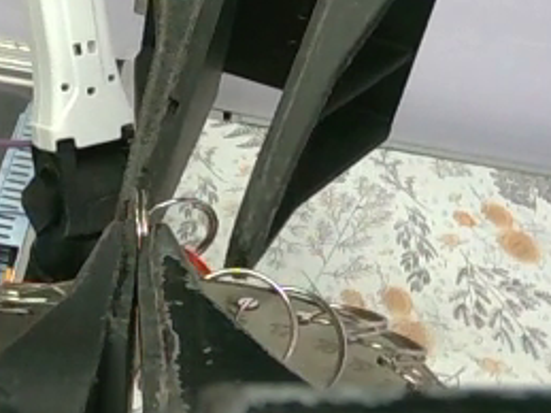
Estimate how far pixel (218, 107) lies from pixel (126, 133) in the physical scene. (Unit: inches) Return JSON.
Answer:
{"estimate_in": 13.3}
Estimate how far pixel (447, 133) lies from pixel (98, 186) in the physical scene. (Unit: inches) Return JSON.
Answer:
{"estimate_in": 20.1}
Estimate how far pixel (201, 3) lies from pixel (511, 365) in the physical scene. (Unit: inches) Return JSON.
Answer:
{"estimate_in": 23.9}
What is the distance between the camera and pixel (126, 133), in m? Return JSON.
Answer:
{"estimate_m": 0.571}
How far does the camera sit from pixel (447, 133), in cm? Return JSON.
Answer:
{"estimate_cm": 96.6}
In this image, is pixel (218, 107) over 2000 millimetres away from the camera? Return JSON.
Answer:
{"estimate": false}
